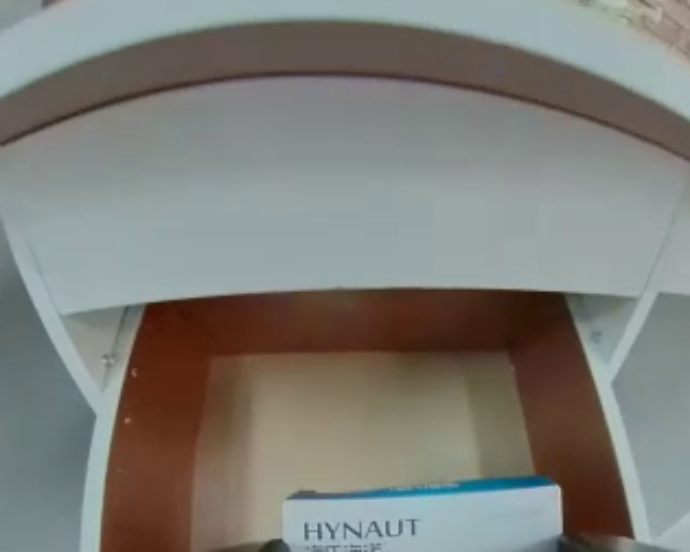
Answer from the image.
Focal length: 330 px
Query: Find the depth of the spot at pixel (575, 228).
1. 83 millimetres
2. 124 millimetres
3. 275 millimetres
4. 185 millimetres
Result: 2
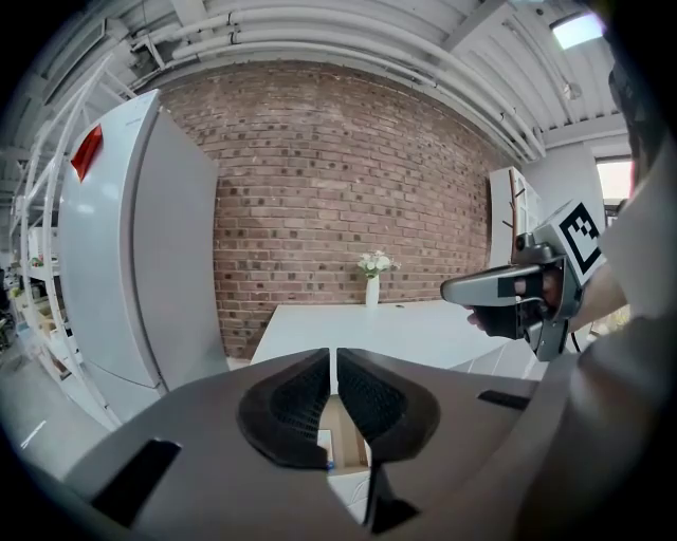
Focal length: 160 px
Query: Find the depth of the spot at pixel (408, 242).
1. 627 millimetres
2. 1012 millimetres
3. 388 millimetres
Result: 2
